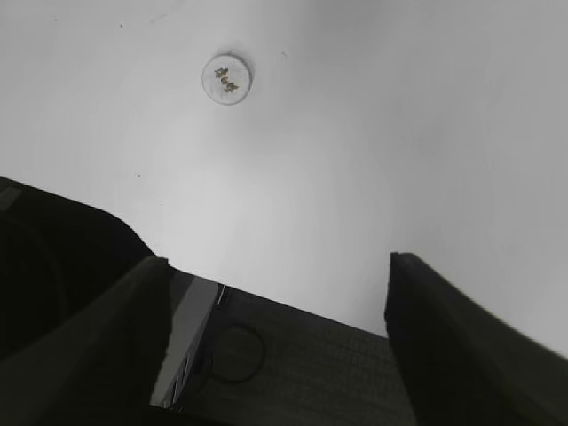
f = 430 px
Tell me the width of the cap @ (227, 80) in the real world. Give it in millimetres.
29
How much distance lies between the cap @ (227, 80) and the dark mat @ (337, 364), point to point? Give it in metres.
1.082
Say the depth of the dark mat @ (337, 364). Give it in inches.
46.9
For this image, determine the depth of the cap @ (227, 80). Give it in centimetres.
26.1
